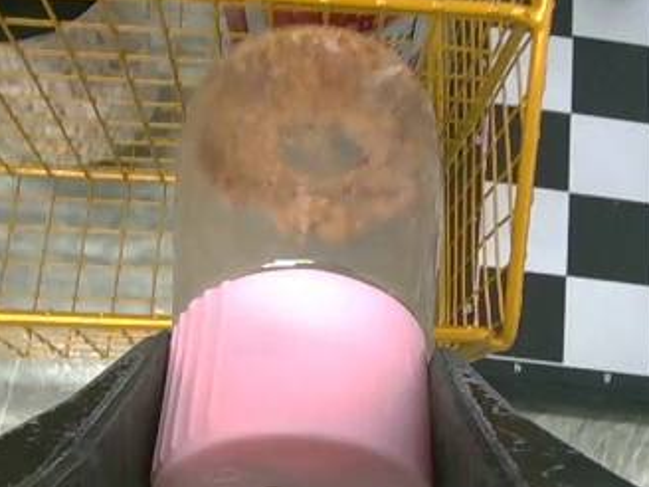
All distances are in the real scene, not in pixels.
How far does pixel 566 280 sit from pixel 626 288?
25mm

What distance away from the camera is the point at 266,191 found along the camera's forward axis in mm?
143

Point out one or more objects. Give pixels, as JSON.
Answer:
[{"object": "clear spice jar", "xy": [313, 169]}]

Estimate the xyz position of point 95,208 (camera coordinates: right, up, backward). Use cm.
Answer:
(-9.3, 1.4, -31.8)

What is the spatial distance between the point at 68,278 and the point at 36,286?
1.3 centimetres

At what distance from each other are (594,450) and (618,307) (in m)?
0.059

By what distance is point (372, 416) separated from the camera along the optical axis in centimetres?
11.6

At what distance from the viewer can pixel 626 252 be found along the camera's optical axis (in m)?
0.309

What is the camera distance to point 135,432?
0.112 meters

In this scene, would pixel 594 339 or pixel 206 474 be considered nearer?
pixel 206 474

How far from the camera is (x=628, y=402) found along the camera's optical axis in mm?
293

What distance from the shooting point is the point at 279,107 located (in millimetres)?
153

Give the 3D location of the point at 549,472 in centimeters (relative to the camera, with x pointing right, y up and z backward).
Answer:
(2.5, -2.6, -8.5)

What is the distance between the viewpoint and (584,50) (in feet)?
1.098

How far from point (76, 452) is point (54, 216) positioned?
0.242m

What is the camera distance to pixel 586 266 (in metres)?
0.306

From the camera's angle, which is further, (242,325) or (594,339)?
(594,339)

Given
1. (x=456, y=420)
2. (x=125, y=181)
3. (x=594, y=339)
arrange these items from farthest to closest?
1. (x=125, y=181)
2. (x=594, y=339)
3. (x=456, y=420)
